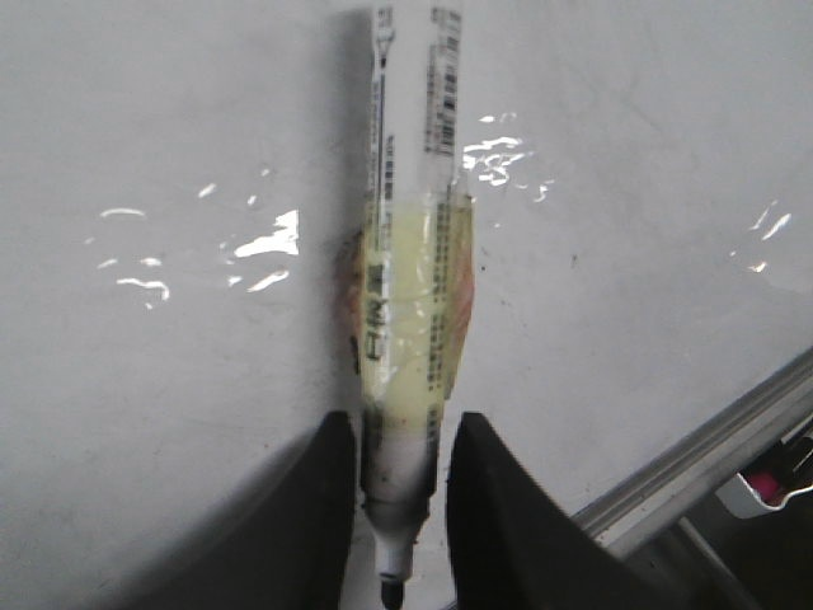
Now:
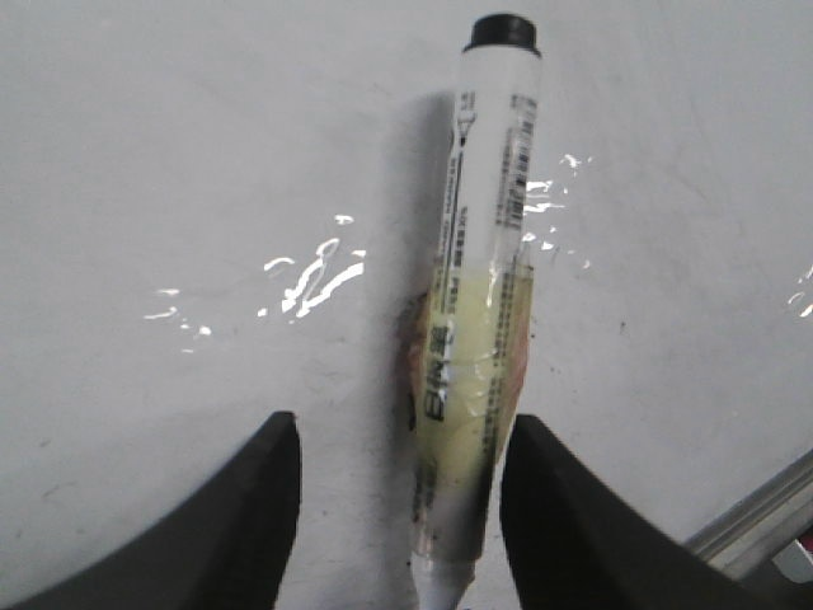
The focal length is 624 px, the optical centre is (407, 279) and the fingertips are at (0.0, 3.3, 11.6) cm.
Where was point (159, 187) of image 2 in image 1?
[74, 95]
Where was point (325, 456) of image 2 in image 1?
[265, 388]
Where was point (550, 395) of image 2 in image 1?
[500, 329]
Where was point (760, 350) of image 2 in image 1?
[710, 286]
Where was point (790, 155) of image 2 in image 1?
[747, 88]
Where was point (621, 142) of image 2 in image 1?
[575, 69]
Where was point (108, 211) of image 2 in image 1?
[19, 121]
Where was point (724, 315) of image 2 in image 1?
[676, 251]
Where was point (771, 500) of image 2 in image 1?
[718, 433]
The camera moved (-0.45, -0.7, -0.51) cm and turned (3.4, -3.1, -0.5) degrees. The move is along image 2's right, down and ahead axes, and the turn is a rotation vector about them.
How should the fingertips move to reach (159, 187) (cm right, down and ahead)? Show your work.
Match in image 1: (74, 95)
Lens distortion: small
Without the rotation = (74, 95) rotated by (-3.4, 3.1, 0.5) degrees = (122, 136)
Parallax in y = 136 - 187 = -51 px
Pixels from centre = 136 - 279 = -143 px
Depth = (focal length · move down - pixels from centre · move ahead) / parallax = (624 · (-0.7) - (-143) · (-0.51)) / (-51) = (-436.8 - 72.93) / (-51) = -509.73 / (-51) = 10.0 cm
Right of the camera = (x - centre x) · depth / focal length = (159 - 407) · 10.0 / 624 = -4.0 cm
Down from the camera = (y - centre y) · depth / focal length = (187 - 279) · 10.0 / 624 = -1.5 cm
From the fingertips = (right, down, depth) - fingertips = (-4.0, -1.5, 10.0) - (0.0, 3.3, 11.6) = (-4.0, -4.8, -1.6) cm
Would the fingertips close on that exact spot? no
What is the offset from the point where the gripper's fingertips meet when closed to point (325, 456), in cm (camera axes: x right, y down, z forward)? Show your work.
Match in image 1: (265, 388)
Lens distortion: small
Without the rotation = (265, 388) rotated by (-3.4, 3.1, 0.5) degrees = (298, 424)
Parallax in y = 424 - 456 = -32 px
Pixels from centre = 424 - 279 = 145 px
Depth = (focal length · move down - pixels from centre · move ahead) / parallax = (624 · (-0.7) - 145 · (-0.51)) / (-32) = (-436.8 - (-73.95)) / (-32) = -362.85 / (-32) = 11.3 cm
Right of the camera = (x - centre x) · depth / focal length = (325 - 407) · 11.3 / 624 = -1.5 cm
Down from the camera = (y - centre y) · depth / focal length = (456 - 279) · 11.3 / 624 = 3.2 cm
From the fingertips = (right, down, depth) - fingertips = (-1.5, 3.2, 11.3) - (0.0, 3.3, 11.6) = (-1.5, -0.1, -0.3) cm
Would the fingertips close on that exact spot? yes
